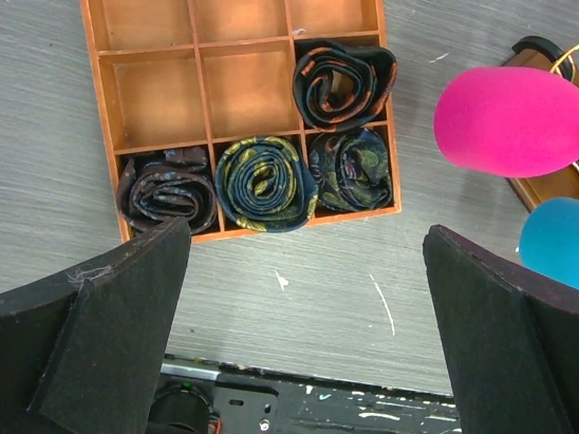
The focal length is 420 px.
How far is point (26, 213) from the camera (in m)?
0.395
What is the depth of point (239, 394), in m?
0.439
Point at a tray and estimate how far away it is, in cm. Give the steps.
Pixel: (198, 12)
Edge pixels: (90, 58), (384, 14)
Size in pixels = sqrt((384 - 90)^2 + (58 - 14)^2) = 297 px
True size ≈ 26.3 cm
Depth = focal length * true size / size in pixels = 420 * 26.3 / 297 = 37.2 cm
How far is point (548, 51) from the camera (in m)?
0.370
